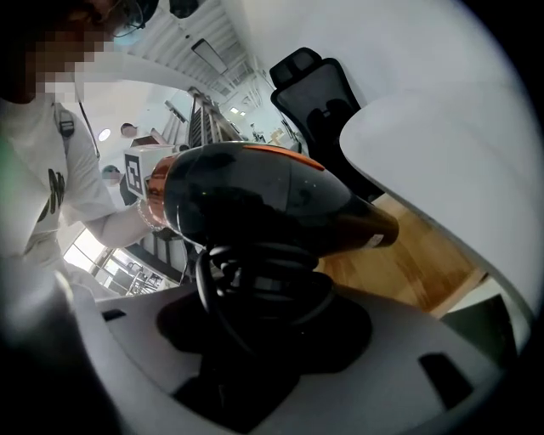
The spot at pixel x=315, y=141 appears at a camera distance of 83.9 cm.
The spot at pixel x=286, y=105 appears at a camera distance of 72.9 cm.
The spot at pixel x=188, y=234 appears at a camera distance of 9.9 cm.
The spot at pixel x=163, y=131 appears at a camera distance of 244.3 cm.
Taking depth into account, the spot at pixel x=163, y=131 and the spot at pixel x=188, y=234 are 426.5 cm apart.
